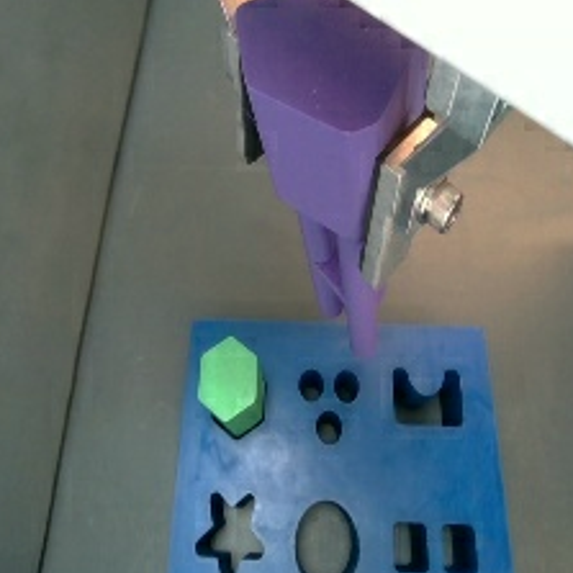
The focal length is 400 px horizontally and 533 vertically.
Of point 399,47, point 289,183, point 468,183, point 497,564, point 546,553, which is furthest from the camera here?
point 468,183

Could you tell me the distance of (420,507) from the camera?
276mm

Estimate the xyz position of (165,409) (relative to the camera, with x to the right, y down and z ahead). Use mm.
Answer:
(-105, 81, 352)

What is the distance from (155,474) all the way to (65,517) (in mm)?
76

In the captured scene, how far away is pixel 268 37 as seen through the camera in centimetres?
12.3

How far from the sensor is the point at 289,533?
275 millimetres

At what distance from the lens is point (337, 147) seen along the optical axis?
0.116 m

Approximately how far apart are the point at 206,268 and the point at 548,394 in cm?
31.8

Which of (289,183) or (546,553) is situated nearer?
(289,183)

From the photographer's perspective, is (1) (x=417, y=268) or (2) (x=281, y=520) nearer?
(2) (x=281, y=520)

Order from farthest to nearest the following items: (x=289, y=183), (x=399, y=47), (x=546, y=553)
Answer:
(x=546, y=553) > (x=289, y=183) > (x=399, y=47)

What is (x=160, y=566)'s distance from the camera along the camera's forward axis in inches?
12.49

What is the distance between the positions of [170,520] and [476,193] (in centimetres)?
36.5

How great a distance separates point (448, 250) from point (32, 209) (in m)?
0.384

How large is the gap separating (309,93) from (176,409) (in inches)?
11.26

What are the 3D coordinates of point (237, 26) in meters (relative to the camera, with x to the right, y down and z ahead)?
(-0.016, -0.064, 0.130)

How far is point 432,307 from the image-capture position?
0.371 meters

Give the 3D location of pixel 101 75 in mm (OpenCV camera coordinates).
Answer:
(-197, -169, 425)

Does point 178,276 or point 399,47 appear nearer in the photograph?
point 399,47

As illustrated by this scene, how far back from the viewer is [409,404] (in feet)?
1.093

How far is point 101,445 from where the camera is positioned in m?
0.345

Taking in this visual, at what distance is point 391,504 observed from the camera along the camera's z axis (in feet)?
0.911

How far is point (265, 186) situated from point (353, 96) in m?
0.307
